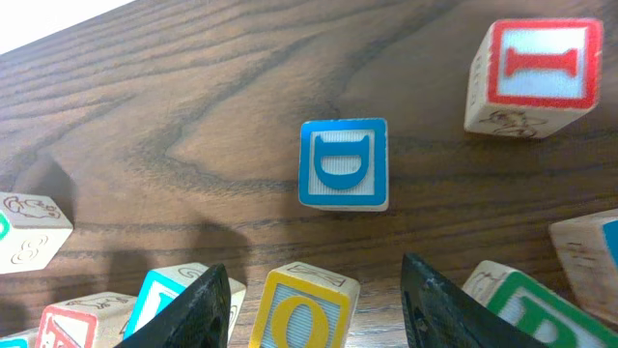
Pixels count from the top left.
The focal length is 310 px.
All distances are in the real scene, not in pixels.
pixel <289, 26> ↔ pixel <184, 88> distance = 6.5 centimetres.
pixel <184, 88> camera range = 17.0 centimetres.
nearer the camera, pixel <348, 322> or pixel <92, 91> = Pixel <348, 322>.
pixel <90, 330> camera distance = 12.3 centimetres.
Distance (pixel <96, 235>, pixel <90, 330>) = 6.0 centimetres.
